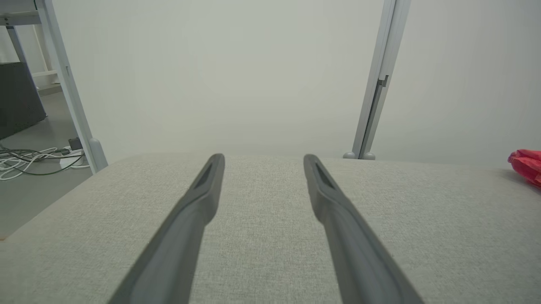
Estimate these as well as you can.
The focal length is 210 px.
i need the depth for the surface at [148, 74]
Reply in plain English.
The range from the camera to the surface at [148, 74] is 680 mm.
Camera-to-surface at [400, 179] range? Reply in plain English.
The scene depth at the surface at [400, 179] is 366 mm.
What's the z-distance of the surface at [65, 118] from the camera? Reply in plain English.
The camera is separated from the surface at [65, 118] by 1705 mm.
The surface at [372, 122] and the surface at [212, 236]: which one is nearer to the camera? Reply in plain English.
In the depth comparison of the surface at [372, 122] and the surface at [212, 236], the closer one is the surface at [212, 236].
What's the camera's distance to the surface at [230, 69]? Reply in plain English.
The surface at [230, 69] sits 654 mm from the camera.
